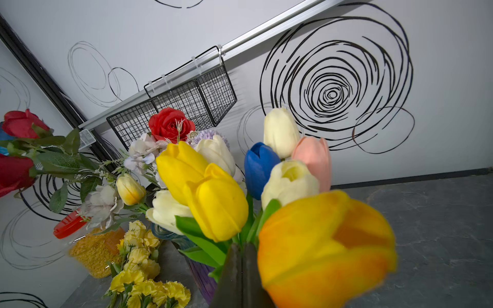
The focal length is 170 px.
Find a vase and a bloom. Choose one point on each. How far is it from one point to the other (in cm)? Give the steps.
Vase: pixel (206, 282), depth ≈ 31.9 cm
Bloom: pixel (261, 157), depth ≈ 13.3 cm
Gap in the image plane ≈ 23.5 cm
Depth gap = 31.9 - 13.3 = 18.6 cm
Straight-line distance = sqrt(gap in the image plane^2 + depth gap^2) = sqrt(23.5^2 + 18.6^2) = 30.0 cm
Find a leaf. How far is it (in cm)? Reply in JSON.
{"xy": [59, 198], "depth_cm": 24.1}
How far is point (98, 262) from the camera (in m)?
0.530
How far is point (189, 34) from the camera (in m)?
0.435
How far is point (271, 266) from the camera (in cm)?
6.6
